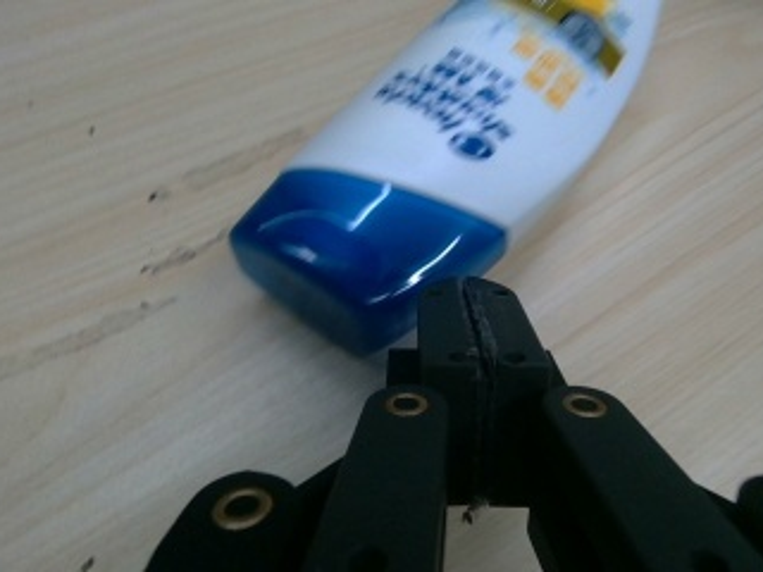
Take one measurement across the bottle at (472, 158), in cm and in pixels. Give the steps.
Actual size ≈ 5.3 cm
Opposite edges: (387, 69), (532, 221)
Apparent size = √((532 − 387)² + (221 − 69)²) = 210 px
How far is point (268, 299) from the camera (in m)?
0.136
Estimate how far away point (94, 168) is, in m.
0.155
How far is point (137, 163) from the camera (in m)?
0.156
